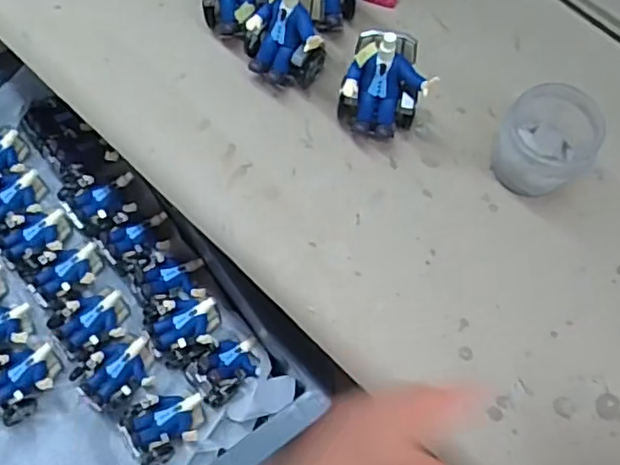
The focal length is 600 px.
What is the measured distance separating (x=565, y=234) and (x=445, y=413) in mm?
133

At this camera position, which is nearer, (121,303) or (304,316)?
(304,316)

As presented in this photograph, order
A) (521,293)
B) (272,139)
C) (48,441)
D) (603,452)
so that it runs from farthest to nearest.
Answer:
1. (48,441)
2. (272,139)
3. (521,293)
4. (603,452)

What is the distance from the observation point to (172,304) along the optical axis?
1.675 ft

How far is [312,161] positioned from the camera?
0.377m

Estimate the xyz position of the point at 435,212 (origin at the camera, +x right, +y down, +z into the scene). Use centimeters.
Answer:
(7.6, -1.2, 36.3)

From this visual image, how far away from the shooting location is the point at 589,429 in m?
0.318

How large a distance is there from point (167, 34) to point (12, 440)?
1.136 feet

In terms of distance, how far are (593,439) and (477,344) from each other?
0.075 m

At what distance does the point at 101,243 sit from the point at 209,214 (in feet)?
0.696

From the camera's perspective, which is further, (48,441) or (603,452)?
(48,441)

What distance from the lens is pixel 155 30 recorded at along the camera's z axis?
1.354 feet

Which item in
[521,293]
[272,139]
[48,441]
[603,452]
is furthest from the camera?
[48,441]

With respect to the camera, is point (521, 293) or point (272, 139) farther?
point (272, 139)

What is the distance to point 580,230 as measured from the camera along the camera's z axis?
1.195 ft

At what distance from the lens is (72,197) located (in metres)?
0.544

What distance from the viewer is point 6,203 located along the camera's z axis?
0.549 metres

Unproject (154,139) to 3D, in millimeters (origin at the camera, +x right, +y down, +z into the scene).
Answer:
(-100, -60, 384)

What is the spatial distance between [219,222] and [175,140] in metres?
0.064

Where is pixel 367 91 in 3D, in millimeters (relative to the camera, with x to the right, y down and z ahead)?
(35, -85, 361)

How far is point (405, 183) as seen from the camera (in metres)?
0.370

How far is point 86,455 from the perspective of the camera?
18.80 inches

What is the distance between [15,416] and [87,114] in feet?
0.845
